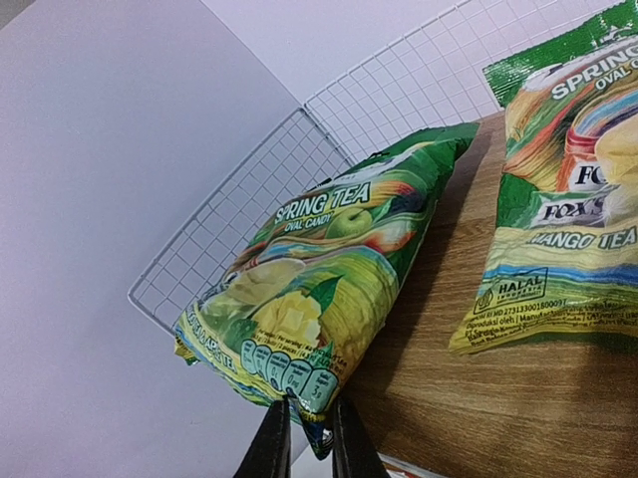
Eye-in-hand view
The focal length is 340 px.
The bag at column 561, row 276 is the target. How far do I shift sideways and vertically to align? Roughly is fine.
=> Right: 55mm / up: 54mm.
Tell me the distance from the viewpoint to the bag at column 561, row 276. Roughly is fine.
=> Around 60mm.
